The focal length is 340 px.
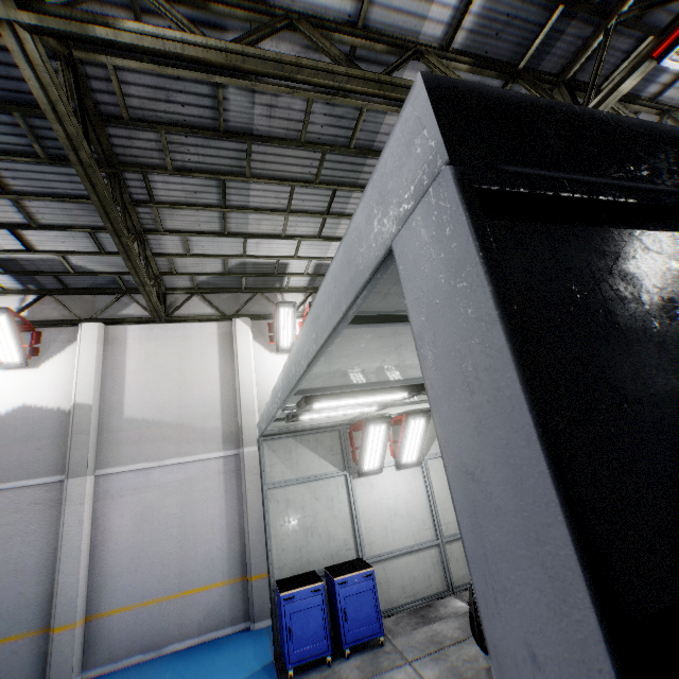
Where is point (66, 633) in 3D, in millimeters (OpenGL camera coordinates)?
(-5721, -6165, -7109)

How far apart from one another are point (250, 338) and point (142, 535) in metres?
5.63

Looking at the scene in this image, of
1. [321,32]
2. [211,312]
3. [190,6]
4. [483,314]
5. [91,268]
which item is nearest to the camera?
[483,314]

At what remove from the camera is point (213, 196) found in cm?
732

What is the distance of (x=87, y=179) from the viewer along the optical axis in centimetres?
509

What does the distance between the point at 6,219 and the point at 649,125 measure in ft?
32.9

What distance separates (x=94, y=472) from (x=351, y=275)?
9.84m

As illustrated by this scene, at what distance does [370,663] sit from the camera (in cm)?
568

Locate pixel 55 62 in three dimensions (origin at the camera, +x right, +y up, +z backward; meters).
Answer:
(-3.87, 3.78, -4.63)

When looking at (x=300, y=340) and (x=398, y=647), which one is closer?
(x=300, y=340)

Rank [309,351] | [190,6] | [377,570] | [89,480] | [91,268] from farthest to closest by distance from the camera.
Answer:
[91,268] > [89,480] > [377,570] > [190,6] > [309,351]

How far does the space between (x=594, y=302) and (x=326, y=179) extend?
7.36 metres

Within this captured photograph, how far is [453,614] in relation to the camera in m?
6.79

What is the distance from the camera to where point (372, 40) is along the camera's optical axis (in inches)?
190

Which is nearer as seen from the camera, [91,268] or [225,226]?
[225,226]

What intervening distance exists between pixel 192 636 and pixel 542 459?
10.5 meters

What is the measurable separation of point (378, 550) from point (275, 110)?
9.01 meters

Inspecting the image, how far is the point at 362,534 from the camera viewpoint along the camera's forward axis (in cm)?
764

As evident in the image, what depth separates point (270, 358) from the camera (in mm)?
10602

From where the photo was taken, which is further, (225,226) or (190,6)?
(225,226)

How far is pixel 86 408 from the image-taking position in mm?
8594

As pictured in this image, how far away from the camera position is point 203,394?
970 centimetres

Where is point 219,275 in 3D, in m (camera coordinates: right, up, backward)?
(-3.59, 1.91, -10.12)
